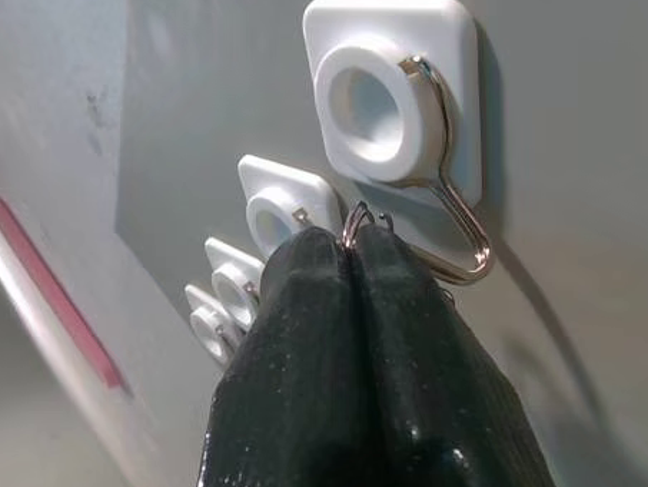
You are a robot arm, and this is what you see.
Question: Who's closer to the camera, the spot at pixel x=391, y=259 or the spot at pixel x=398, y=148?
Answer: The spot at pixel x=391, y=259

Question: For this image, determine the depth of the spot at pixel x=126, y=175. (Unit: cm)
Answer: Roughly 30.0cm

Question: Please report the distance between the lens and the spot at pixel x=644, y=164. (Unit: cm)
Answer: Roughly 8.9cm

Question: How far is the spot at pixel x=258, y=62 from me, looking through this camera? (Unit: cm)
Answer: Roughly 15.3cm

